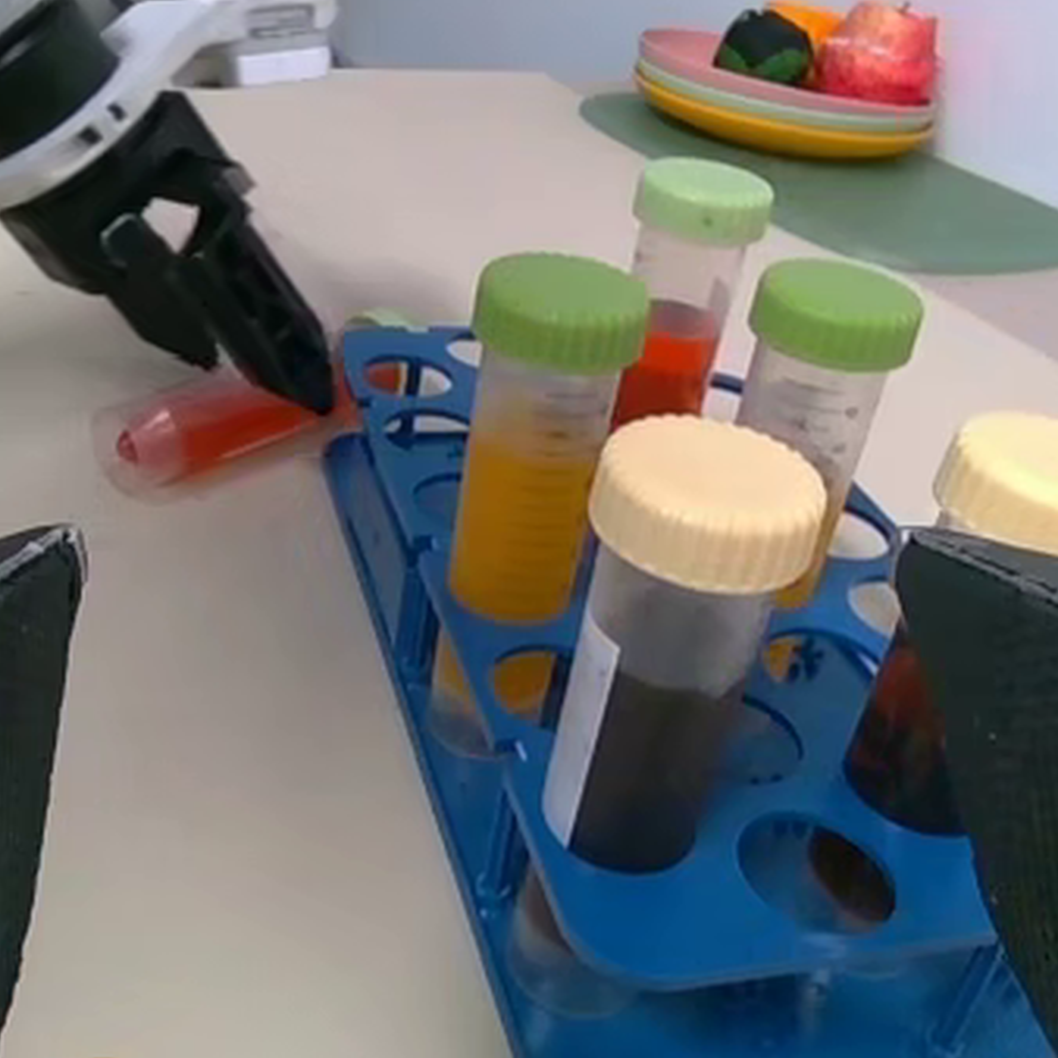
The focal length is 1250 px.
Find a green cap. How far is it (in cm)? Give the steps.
Position in the image: (558, 311)
Edges: (476, 298), (646, 326)
Size in the image = √((646 - 476)² + (326 - 298)²) = 172 px
Actual size ≈ 3.3 cm
Depth = focal length × actual size / size in the image = 1250 × 3.3 / 172 = 24.0 cm
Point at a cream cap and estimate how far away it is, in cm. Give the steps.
Position in the image: (712, 505)
Edges: (595, 477), (820, 534)
Size in the image = √((820 - 595)² + (534 - 477)²) = 232 px
Actual size ≈ 3.3 cm
Depth = focal length × actual size / size in the image = 1250 × 3.3 / 232 = 17.8 cm
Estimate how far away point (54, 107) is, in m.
0.312
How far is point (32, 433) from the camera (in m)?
0.392
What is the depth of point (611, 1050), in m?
0.223
